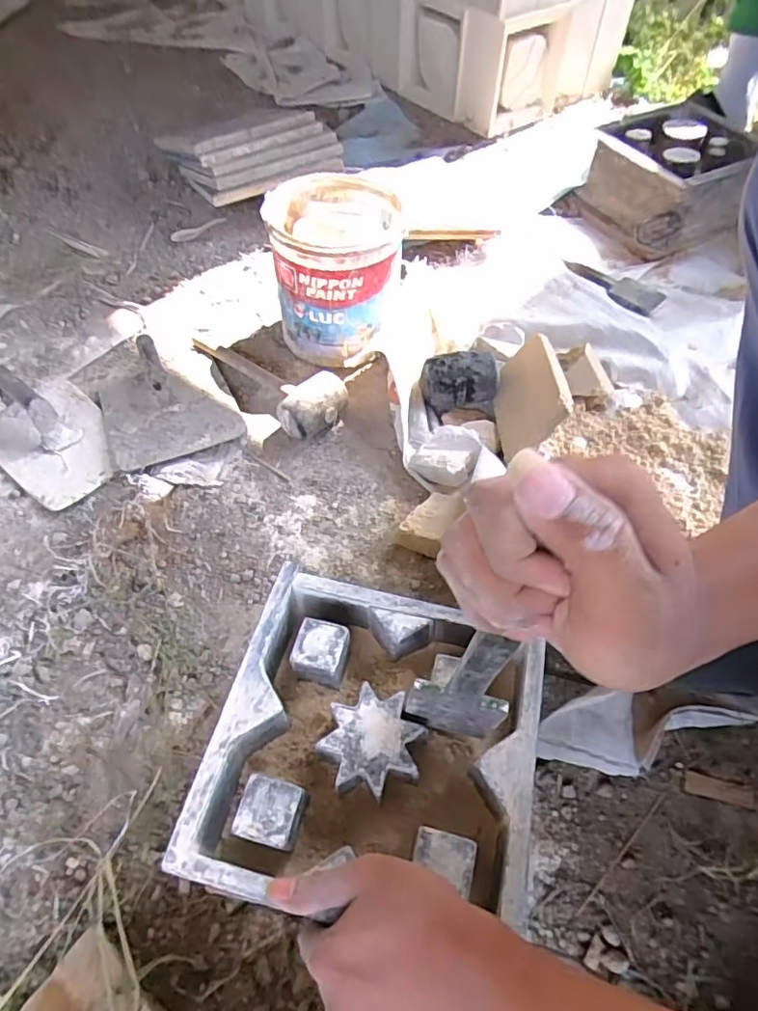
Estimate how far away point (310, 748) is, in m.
0.405
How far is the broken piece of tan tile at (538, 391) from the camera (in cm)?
72.2
